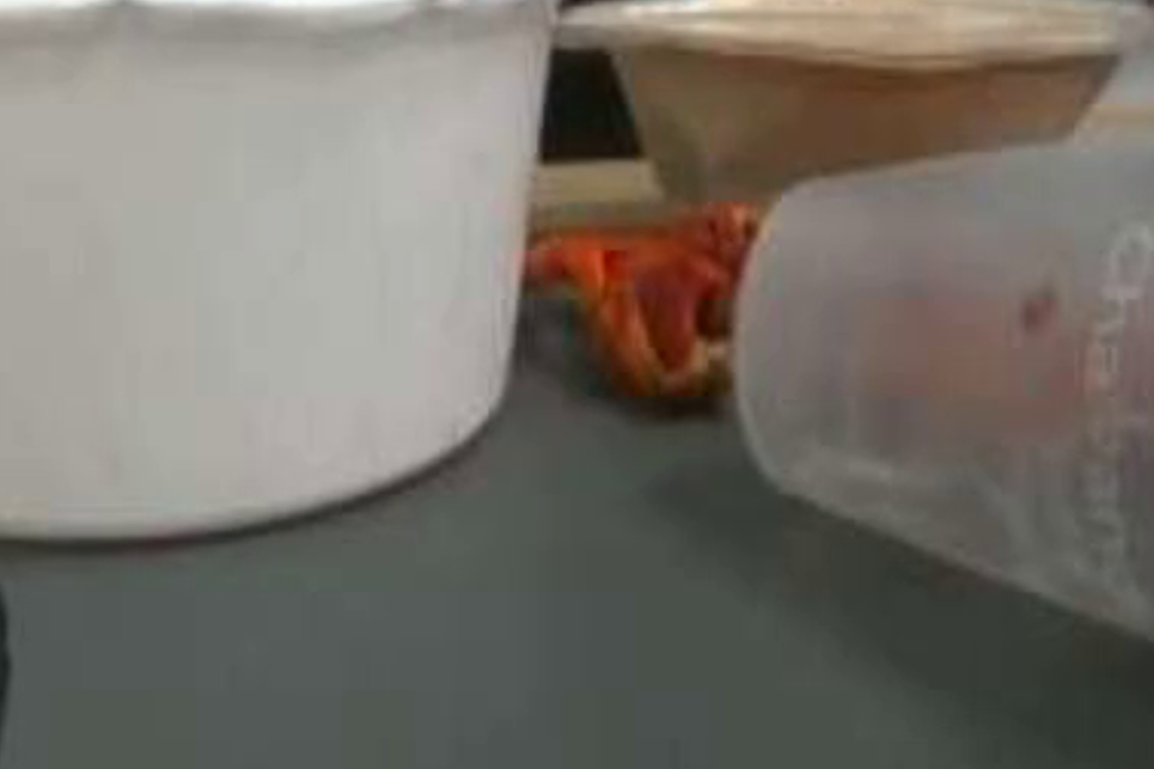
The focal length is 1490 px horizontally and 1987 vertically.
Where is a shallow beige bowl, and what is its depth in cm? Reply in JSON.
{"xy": [758, 90], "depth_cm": 48.5}
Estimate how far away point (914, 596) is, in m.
0.307
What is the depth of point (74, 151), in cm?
29.2
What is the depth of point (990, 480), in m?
0.278
